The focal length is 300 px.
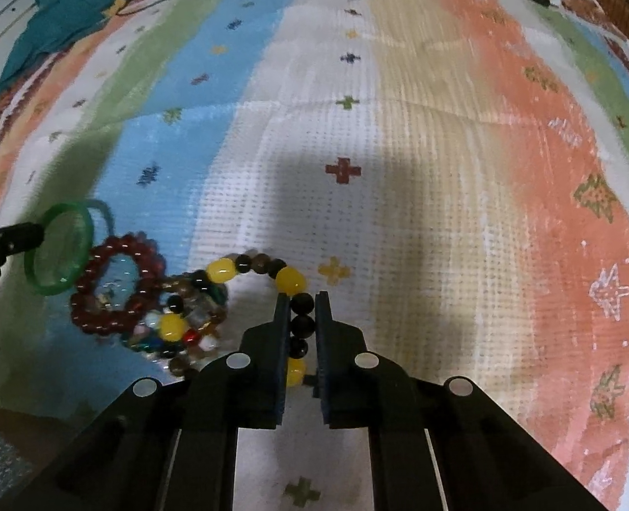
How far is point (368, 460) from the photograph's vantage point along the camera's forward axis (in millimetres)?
115

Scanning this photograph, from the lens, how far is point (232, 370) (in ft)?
0.246

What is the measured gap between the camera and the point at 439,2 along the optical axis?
261 mm

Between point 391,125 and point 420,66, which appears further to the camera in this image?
point 420,66

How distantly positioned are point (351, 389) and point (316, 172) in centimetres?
12.8

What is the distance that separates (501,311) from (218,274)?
148mm

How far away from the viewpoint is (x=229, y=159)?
184 mm

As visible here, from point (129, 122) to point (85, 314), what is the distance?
0.179m

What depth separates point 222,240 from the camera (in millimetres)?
164

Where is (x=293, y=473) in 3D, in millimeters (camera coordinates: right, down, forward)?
(-9, 103, 115)

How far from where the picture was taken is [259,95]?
0.676 feet

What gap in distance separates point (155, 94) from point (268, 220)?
0.649 ft

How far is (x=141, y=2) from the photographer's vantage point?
0.391 metres

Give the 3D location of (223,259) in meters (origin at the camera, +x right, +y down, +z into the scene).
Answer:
(-0.047, 0.002, 0.151)

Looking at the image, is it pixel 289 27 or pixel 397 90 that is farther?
pixel 289 27

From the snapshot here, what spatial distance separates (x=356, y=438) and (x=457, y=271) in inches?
3.78

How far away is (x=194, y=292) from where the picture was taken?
0.493 ft

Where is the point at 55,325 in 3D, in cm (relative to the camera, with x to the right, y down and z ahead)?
(-18.5, 5.6, 15.3)

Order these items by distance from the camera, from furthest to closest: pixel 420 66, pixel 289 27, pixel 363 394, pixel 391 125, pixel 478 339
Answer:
pixel 289 27 → pixel 420 66 → pixel 391 125 → pixel 478 339 → pixel 363 394

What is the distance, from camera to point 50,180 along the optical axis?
0.207 metres

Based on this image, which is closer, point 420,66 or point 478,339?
point 478,339

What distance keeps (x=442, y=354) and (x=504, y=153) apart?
13.6 centimetres

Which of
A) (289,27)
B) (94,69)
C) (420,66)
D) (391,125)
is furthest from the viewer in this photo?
(94,69)
